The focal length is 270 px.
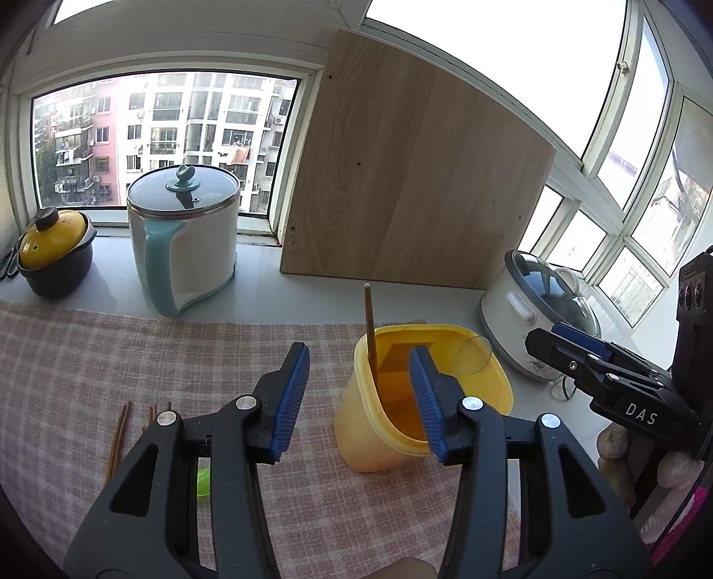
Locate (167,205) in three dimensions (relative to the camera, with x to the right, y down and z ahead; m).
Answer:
(-0.220, -0.088, 0.255)

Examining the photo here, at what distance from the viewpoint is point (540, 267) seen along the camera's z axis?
19.38 inches

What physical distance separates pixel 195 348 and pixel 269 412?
0.285m

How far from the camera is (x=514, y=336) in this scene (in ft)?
1.359

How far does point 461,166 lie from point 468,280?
0.904ft

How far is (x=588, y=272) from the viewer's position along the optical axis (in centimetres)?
114.9

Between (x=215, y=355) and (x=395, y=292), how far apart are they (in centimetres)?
34.0

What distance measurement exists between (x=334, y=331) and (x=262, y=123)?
382 mm

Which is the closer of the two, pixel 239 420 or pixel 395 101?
pixel 239 420

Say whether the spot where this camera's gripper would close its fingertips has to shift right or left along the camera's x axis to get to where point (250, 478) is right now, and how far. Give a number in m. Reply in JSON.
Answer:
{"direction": "left", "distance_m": 0.026}

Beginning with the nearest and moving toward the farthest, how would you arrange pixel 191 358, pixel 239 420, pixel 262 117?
pixel 239 420 → pixel 191 358 → pixel 262 117

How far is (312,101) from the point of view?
0.339 meters

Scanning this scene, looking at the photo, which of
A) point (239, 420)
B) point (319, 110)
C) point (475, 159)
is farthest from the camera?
point (475, 159)

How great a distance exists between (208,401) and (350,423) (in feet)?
0.531

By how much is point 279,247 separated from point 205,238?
221 millimetres

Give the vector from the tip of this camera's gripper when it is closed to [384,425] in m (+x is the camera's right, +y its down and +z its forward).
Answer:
(0.018, 0.061, 0.033)

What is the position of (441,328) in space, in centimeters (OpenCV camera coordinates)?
(8.3, 4.6, 25.9)

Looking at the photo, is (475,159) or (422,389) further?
(475,159)

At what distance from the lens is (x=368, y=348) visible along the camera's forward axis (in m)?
0.197

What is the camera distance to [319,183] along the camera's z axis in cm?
39.5

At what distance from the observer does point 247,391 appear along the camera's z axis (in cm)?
27.9

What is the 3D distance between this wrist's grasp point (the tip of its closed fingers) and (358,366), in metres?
0.075

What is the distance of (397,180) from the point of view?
0.426 metres

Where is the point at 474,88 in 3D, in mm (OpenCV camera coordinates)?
(206, -338, 360)

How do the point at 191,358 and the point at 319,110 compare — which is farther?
the point at 319,110

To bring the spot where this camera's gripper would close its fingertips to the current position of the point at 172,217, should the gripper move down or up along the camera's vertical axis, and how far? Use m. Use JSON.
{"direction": "up", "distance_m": 0.105}

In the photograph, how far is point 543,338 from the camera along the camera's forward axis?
13.8 cm
